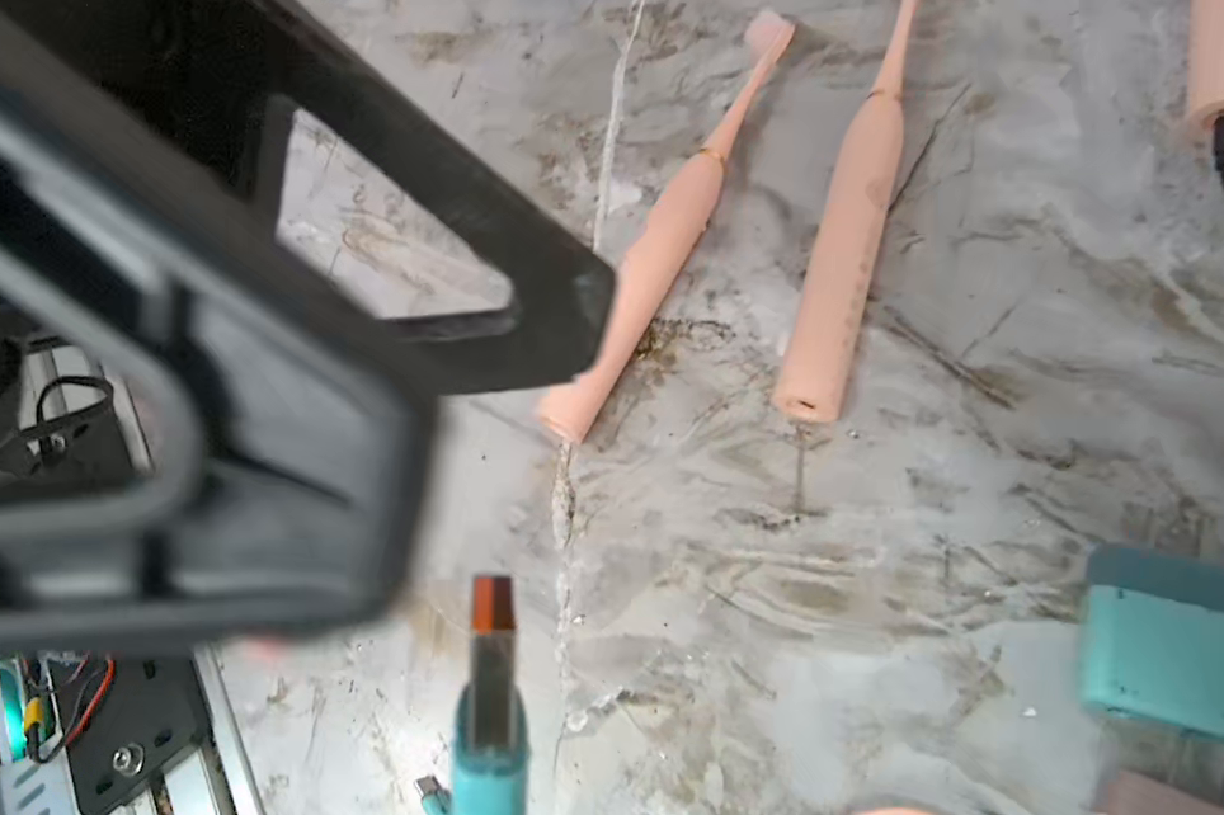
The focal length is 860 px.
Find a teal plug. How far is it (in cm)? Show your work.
Location: (1173, 615)
Opposite edges: (1157, 720), (1188, 559)
Size in the image = √((1188 - 1157)² + (720 - 559)²) = 164 px
Actual size ≈ 4.5 cm
Distance = focal length · actual size / size in the image = 860 · 4.5 / 164 = 23.6 cm
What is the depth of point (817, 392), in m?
0.317
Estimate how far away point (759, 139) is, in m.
0.393
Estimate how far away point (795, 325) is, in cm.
33.5
